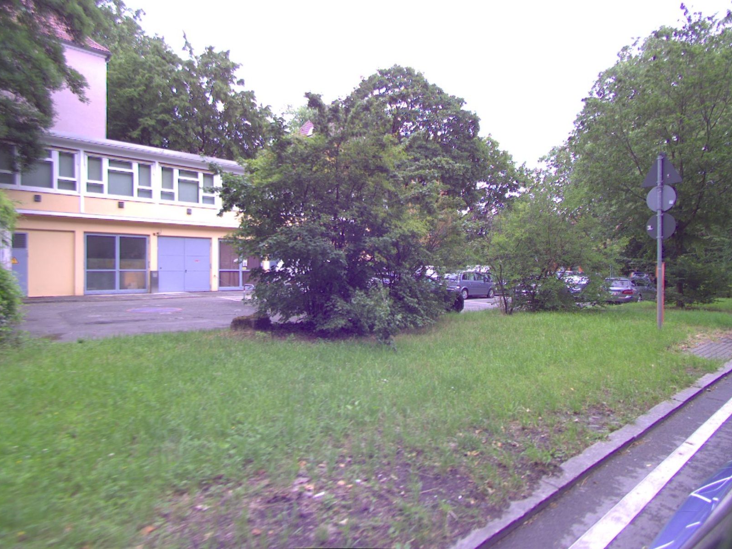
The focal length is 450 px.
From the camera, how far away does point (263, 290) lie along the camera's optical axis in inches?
368

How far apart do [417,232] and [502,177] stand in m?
44.5

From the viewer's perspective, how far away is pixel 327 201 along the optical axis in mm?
10602

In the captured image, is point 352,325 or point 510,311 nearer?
point 352,325

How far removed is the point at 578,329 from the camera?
33.3 feet

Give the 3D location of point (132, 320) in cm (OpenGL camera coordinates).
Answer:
(-704, -135, -1336)

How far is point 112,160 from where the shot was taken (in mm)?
23355

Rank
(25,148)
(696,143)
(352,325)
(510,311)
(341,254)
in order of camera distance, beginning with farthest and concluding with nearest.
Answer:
(25,148) → (696,143) → (510,311) → (352,325) → (341,254)

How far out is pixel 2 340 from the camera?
8451 millimetres

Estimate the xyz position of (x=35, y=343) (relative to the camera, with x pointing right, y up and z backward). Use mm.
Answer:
(-6249, -1262, -8283)

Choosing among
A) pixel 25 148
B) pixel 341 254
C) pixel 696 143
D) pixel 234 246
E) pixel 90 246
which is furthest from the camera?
pixel 90 246

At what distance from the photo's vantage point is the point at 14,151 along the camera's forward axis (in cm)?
2018

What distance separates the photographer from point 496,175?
4902cm

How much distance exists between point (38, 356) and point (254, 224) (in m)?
4.81

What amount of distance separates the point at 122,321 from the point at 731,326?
656 inches

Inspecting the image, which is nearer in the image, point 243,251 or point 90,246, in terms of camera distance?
point 243,251

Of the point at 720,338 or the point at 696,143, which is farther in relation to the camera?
the point at 696,143

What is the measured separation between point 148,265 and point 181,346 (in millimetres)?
18939

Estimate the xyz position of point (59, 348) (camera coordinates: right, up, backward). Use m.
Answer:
(-5.40, -1.26, -7.72)

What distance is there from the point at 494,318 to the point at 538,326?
1.54m

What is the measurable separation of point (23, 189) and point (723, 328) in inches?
1056

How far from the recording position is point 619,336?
30.6ft

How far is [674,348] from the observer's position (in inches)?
315
